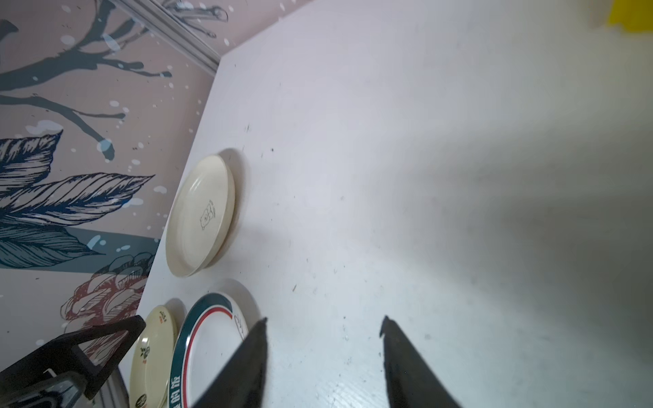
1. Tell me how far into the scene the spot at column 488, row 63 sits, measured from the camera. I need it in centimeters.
19.1 centimeters
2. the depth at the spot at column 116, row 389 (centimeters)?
46.1 centimeters
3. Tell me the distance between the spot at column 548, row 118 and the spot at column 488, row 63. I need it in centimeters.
6.6 centimeters
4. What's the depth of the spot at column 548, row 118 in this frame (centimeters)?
15.7 centimeters
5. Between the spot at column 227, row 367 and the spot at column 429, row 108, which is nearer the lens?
The spot at column 227, row 367
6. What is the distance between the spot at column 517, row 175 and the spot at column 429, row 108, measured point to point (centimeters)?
8.9 centimeters
